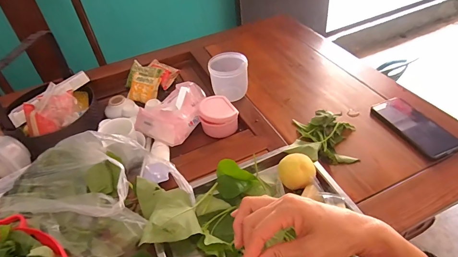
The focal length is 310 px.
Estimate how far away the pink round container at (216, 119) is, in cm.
70.5
